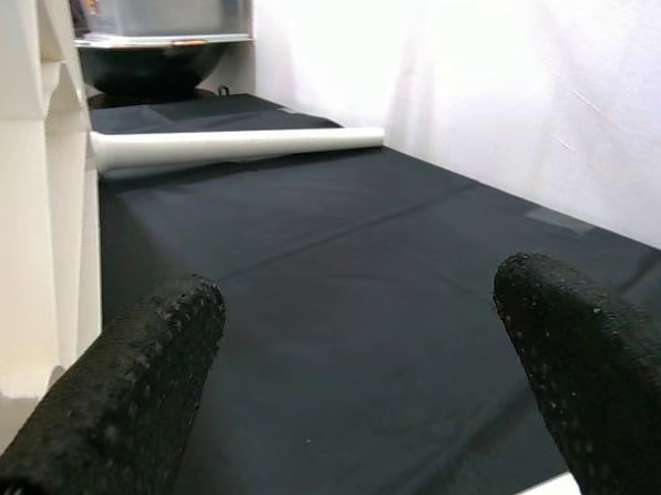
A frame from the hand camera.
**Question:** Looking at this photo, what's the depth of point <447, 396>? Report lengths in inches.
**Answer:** Roughly 9.8in.

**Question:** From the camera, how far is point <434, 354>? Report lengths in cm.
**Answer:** Roughly 27.9cm.

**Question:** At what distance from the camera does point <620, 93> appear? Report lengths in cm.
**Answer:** Roughly 42.7cm.

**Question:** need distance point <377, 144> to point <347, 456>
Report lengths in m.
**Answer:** Roughly 0.561m.

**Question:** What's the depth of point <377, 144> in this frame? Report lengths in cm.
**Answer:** Roughly 70.6cm.

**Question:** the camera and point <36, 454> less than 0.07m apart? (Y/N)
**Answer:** Y.

